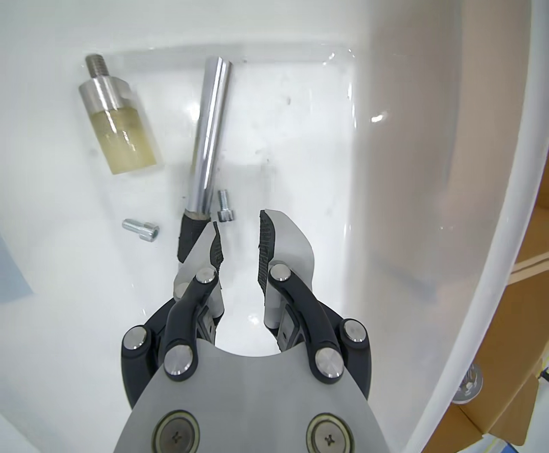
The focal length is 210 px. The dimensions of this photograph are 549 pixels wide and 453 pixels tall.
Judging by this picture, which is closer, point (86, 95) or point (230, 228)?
point (86, 95)

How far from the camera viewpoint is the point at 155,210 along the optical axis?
140 mm

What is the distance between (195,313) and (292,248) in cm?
4.6

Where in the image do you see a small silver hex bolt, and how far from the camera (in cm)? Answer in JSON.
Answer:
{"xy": [225, 207], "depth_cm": 14.7}

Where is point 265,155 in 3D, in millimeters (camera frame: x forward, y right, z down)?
(140, 3, -47)

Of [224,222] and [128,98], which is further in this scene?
[224,222]

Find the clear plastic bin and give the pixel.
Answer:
(450, 170)

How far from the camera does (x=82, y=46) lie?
10.2cm

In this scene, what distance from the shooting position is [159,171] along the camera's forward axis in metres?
0.132

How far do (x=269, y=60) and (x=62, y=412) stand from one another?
37.5 centimetres

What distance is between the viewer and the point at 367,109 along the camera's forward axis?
0.457ft

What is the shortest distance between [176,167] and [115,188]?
0.131 ft

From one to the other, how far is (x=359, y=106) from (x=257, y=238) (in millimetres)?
121

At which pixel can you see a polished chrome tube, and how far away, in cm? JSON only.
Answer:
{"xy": [209, 137], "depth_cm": 12.8}

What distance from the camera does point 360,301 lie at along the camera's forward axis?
0.660 feet

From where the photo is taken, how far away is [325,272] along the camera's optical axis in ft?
0.600

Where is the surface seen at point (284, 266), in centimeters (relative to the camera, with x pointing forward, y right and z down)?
(8.3, 0.9, 1.6)

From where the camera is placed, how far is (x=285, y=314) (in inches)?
3.07

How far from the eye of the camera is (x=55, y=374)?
0.178 m
